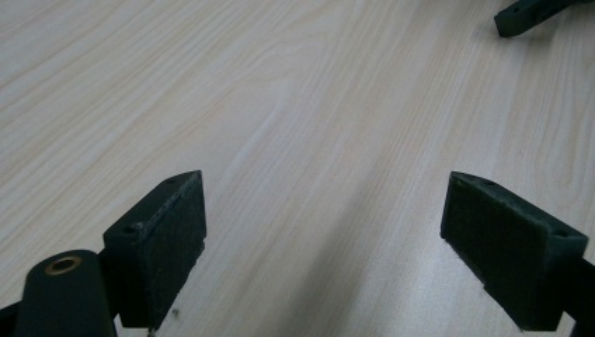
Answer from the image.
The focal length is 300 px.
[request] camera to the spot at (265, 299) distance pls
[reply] roughly 12.9cm
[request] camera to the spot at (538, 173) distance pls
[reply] roughly 16.5cm
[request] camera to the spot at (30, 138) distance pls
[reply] roughly 15.9cm
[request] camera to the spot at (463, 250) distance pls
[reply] roughly 8.6cm
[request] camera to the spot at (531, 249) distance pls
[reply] roughly 6.7cm
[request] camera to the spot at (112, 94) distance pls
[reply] roughly 17.4cm
